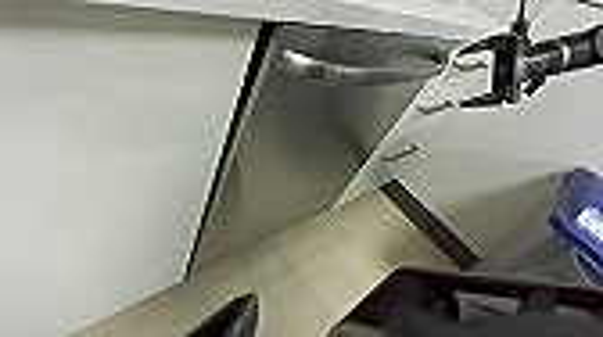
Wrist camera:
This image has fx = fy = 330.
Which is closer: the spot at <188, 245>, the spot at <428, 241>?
the spot at <188, 245>
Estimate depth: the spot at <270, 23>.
43.4 centimeters
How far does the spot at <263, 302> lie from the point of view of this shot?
102.5 centimeters
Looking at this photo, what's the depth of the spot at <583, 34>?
55.2 centimeters
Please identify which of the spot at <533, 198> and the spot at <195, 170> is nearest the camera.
the spot at <195, 170>
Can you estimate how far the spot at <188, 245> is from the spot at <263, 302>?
36.7 centimeters
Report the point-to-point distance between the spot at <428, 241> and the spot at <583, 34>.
114.0 centimeters
